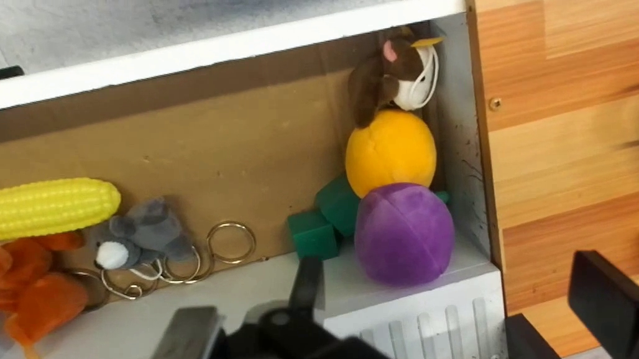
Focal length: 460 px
Q1. Across, is the purple plush toy bigger than 3 cm?
A1. Yes

Q2. distance from camera to the yellow ball? Reply in plain English.
A2. Its depth is about 30 cm.

